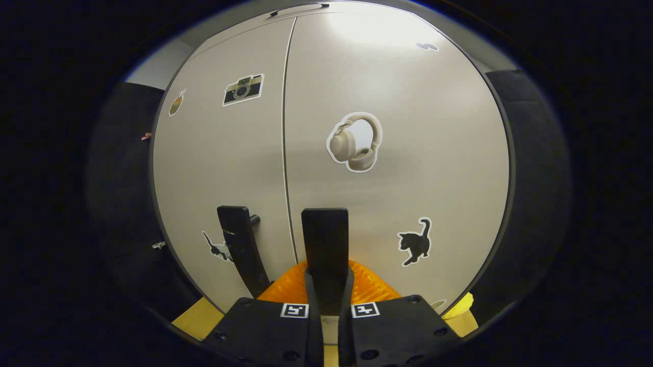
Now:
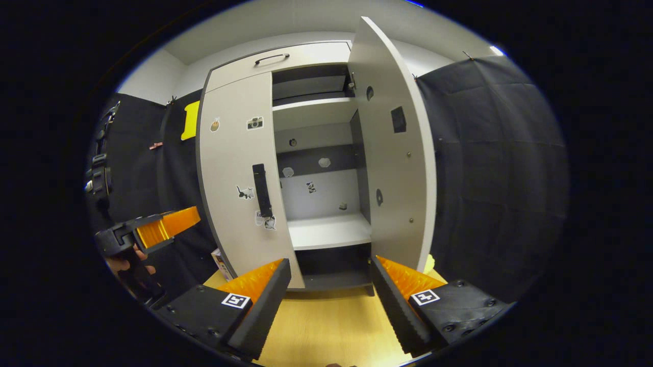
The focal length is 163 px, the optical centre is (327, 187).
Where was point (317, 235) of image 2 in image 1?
hidden
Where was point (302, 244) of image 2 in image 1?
hidden
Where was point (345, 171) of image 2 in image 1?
hidden
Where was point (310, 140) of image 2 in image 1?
hidden
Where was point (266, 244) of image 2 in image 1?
hidden
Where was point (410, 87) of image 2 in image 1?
moved
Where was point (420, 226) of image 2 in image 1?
moved
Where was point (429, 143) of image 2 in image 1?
moved
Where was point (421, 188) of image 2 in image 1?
moved
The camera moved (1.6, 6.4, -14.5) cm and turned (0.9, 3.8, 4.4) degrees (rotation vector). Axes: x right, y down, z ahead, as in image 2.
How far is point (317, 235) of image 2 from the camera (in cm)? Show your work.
Same point in image 1: hidden, so can't triangulate
Estimated depth ≈ 48.7 cm
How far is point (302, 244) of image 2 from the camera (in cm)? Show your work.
Same point in image 1: hidden, so can't triangulate
Estimated depth ≈ 42.8 cm
